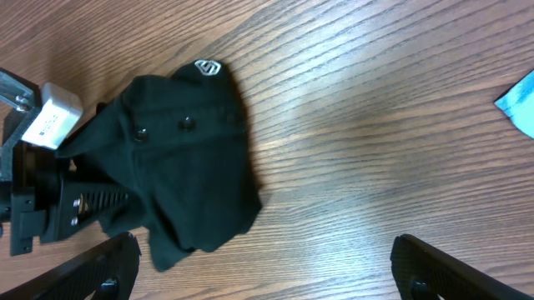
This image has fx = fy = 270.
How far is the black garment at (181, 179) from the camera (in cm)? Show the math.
Real size ~ 17.9 cm
Endpoints: (128, 87), (219, 246)
Size in the image = sqrt((219 - 128)**2 + (246 - 87)**2) = 183 px
Distance = focal length * real size / size in the image = 270 * 17.9 / 183 = 26.4 cm
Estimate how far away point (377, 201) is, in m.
0.26
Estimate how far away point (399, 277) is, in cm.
9.0
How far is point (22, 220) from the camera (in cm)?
20.5
